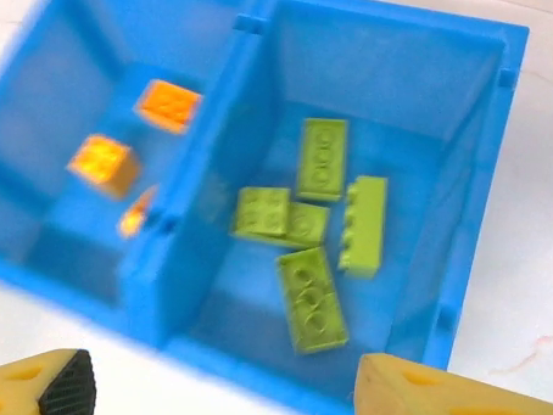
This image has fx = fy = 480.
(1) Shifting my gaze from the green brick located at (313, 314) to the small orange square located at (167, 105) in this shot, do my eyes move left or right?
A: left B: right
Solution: A
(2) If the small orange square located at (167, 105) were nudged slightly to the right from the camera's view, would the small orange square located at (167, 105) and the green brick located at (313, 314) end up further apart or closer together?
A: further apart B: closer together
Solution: B
